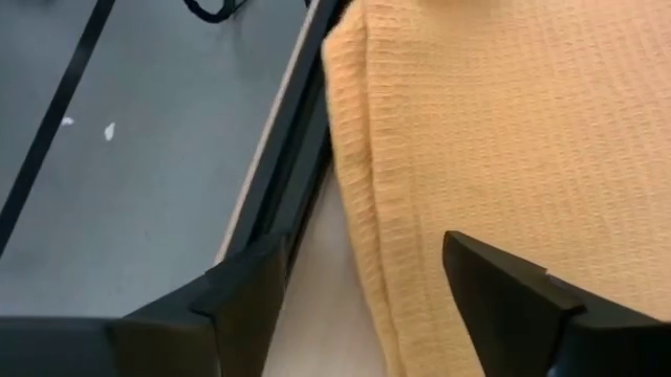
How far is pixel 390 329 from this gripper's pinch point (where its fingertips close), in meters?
0.028

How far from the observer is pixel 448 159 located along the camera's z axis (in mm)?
119

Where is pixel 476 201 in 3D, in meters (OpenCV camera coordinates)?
(0.048, 0.003, 0.117)

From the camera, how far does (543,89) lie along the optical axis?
121 mm

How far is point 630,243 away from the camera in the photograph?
0.110m

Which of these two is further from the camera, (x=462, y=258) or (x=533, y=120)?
(x=533, y=120)

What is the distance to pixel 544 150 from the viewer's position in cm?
11.7

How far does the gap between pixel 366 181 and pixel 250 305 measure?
5.9cm

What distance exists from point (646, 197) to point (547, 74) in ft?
0.176

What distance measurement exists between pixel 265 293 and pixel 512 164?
0.302ft

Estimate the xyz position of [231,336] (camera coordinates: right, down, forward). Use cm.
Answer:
(-2.1, 2.8, 6.5)

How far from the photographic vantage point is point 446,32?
12.5 cm

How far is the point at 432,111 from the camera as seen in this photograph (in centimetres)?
12.2

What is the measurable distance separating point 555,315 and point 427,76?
8.9cm

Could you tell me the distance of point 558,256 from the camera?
0.112 m

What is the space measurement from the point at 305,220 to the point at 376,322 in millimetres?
43

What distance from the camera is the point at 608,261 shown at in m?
0.110

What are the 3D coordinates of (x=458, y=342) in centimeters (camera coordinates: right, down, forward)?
(4.0, 5.0, 11.2)

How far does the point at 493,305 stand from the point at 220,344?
6.4 cm

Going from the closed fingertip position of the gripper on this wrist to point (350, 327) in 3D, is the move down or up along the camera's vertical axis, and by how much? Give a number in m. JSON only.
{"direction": "down", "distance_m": 0.028}

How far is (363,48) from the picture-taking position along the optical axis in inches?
4.63

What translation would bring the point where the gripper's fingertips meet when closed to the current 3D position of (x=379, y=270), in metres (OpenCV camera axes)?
(0.004, 0.008, 0.006)

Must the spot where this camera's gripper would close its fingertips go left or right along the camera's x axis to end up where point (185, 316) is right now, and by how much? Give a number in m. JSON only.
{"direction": "left", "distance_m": 0.036}

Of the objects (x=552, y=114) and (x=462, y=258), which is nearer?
(x=462, y=258)
